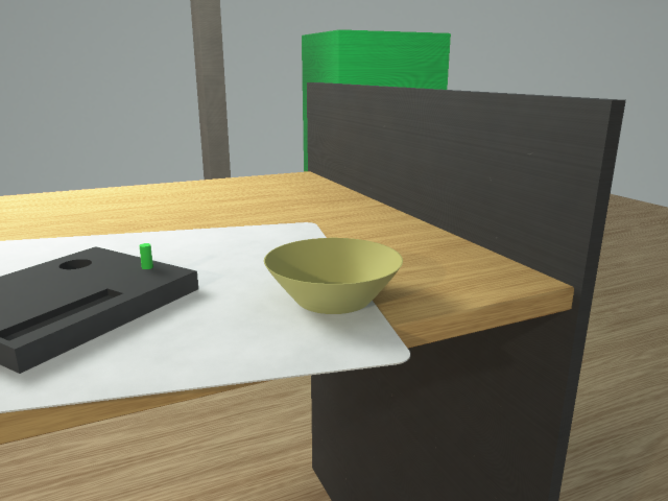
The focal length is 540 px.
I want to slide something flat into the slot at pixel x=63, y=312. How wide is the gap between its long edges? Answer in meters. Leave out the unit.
0.025
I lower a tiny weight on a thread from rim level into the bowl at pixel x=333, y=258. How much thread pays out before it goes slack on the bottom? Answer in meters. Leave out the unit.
0.043
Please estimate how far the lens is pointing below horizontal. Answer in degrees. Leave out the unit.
19
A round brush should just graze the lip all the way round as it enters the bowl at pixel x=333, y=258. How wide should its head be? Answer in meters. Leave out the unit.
0.142
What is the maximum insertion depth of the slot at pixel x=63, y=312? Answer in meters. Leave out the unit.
0.007
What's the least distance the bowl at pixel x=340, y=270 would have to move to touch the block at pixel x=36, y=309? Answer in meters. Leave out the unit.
0.083
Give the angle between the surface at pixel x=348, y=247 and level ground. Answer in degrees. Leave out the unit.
57
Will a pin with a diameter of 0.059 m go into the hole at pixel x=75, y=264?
no
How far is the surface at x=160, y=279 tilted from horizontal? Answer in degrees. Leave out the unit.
0
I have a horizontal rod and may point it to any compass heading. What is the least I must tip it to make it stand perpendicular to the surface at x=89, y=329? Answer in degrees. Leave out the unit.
0
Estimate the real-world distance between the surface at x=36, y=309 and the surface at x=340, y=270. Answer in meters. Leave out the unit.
0.310
